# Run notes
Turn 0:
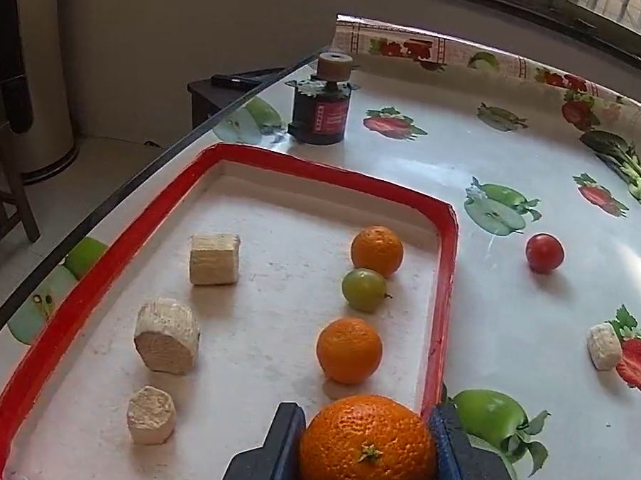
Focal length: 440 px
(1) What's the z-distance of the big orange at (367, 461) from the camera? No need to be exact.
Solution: 96mm
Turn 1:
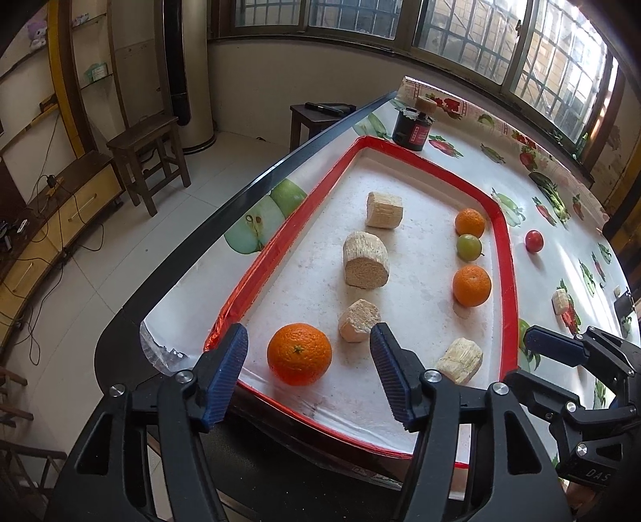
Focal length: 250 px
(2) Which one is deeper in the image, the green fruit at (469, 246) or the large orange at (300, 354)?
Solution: the green fruit
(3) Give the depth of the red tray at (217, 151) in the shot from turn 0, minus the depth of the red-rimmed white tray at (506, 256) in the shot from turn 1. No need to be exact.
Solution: 132mm
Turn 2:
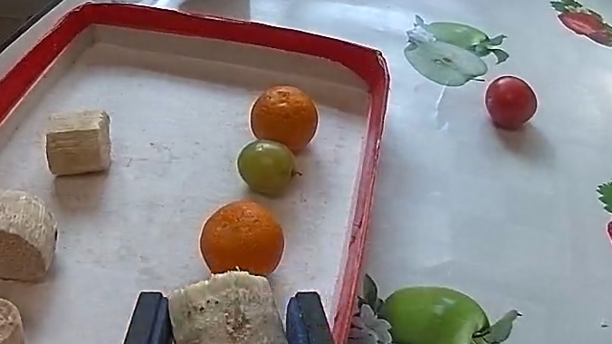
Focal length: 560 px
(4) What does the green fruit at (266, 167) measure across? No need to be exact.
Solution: 28mm
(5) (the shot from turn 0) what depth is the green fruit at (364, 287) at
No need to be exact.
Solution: 267mm
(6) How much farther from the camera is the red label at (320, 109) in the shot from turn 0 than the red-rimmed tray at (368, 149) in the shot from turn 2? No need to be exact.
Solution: 116mm
